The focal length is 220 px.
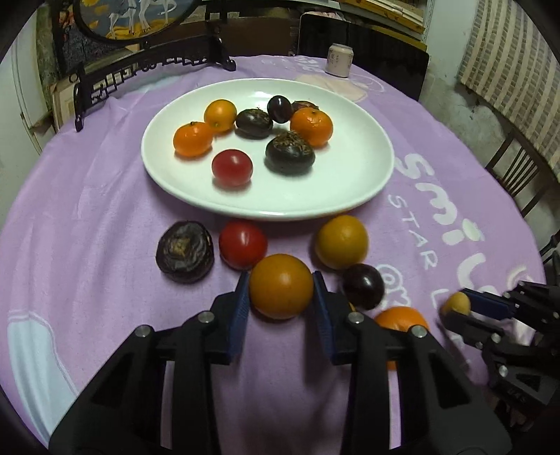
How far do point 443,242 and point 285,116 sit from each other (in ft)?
0.671

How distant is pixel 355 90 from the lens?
37.2 centimetres

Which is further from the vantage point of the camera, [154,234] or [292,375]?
[154,234]

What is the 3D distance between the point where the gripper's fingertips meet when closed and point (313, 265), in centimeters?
2.7

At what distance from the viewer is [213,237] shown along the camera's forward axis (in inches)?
5.85

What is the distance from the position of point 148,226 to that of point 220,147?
0.346 ft

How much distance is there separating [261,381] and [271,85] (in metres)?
0.334

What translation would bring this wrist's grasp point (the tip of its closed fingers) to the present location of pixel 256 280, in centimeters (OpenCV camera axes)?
(-1.2, -0.6, -2.6)

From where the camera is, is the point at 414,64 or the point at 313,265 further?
the point at 414,64

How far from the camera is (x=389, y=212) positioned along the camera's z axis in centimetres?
18.2

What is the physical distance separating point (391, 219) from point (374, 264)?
0.053 meters

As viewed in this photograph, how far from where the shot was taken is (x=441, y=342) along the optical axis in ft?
0.361

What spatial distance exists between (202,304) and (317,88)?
0.975ft

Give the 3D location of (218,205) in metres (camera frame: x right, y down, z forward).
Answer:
(-0.036, -0.010, 0.122)

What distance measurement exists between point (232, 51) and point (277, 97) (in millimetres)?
1024

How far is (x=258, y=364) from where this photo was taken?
102 millimetres

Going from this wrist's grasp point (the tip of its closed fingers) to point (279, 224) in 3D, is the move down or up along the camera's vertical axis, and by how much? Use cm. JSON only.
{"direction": "up", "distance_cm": 3.3}

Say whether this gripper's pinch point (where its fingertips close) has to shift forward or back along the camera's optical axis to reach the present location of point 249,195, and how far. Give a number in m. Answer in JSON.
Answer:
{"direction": "forward", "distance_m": 0.036}

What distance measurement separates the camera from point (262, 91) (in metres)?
0.267

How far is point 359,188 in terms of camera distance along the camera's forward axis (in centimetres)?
16.8

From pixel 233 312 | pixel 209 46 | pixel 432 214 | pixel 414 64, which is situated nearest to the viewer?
pixel 233 312

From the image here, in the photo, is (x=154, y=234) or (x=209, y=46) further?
(x=209, y=46)

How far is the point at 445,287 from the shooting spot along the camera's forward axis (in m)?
0.139

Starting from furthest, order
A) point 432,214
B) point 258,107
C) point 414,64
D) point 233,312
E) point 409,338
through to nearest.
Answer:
point 414,64
point 258,107
point 432,214
point 233,312
point 409,338

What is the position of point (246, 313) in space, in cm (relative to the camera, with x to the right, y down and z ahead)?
(-1.7, 4.6, 10.2)

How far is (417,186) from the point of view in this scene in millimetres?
211

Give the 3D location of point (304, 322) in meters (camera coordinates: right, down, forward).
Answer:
(0.015, 0.061, 0.120)
